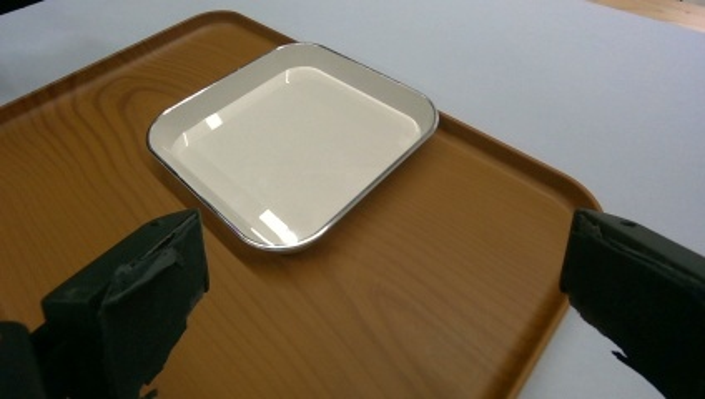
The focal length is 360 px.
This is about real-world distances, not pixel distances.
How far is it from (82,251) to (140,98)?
13.7 centimetres

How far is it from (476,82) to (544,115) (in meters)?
0.056

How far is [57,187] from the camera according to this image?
0.766 feet

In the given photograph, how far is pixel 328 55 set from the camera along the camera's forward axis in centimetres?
28.1

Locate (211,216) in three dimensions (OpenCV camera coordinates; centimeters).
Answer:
(-8.2, 1.0, 21.2)

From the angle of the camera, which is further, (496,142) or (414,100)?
(414,100)

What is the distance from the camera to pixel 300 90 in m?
0.277

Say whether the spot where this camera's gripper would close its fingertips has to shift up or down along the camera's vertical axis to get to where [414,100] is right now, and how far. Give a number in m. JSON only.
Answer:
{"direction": "up", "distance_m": 0.076}

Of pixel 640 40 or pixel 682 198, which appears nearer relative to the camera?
pixel 682 198

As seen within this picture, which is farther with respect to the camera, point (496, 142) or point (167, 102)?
point (167, 102)

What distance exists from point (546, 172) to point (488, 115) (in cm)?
6.6

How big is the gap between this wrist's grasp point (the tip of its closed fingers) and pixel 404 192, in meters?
0.105

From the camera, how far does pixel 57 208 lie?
0.731ft

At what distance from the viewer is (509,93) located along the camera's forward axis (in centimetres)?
26.7

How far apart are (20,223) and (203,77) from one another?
0.161 metres

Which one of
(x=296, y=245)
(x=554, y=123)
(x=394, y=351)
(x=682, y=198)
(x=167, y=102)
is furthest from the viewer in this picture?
(x=167, y=102)

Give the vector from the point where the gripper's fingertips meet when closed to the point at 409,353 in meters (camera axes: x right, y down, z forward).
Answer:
(0.017, 0.060, 0.049)

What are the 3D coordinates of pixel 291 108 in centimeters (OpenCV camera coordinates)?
(-4.3, -6.7, 26.5)

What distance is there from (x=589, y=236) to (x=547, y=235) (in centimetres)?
12.5

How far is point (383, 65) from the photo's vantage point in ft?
0.976

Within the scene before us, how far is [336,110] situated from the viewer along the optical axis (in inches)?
10.25

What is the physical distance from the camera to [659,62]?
0.279m

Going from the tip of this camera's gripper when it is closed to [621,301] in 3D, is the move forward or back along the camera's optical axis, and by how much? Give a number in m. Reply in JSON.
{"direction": "back", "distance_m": 0.040}

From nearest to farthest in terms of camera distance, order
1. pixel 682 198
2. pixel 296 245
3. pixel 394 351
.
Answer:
1. pixel 394 351
2. pixel 296 245
3. pixel 682 198

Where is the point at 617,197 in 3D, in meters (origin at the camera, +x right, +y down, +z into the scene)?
(0.155, -0.002, 0.208)

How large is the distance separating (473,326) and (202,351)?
126 millimetres

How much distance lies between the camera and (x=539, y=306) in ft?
0.555
